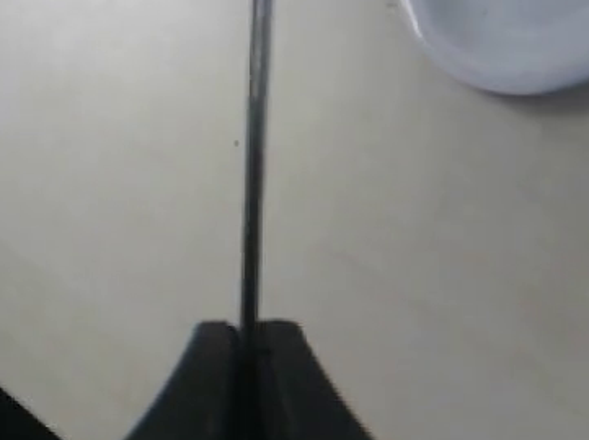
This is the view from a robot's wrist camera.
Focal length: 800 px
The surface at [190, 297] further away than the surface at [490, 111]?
Yes
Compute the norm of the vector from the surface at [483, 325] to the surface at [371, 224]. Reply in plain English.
It comes to 3.9cm.
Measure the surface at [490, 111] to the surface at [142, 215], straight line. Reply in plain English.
Close to 11.3cm.
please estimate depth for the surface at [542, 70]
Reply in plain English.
It's 19.7cm away.
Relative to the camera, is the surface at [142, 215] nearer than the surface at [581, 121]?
No
